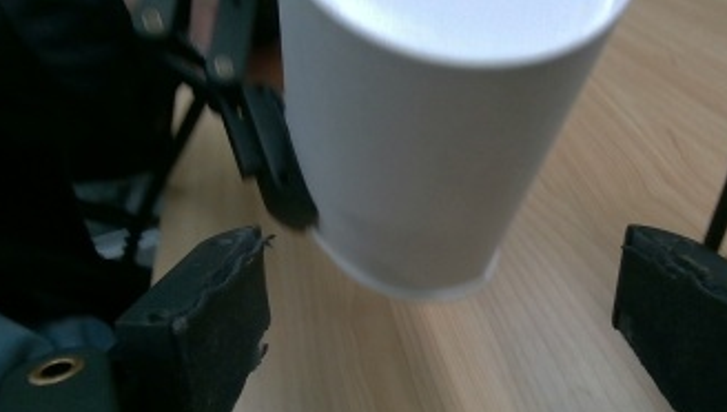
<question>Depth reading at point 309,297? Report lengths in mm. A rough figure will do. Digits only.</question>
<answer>273</answer>
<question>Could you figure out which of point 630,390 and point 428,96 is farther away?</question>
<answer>point 630,390</answer>
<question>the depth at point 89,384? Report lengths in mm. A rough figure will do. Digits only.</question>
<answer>60</answer>
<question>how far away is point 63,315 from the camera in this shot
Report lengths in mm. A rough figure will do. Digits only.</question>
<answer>305</answer>
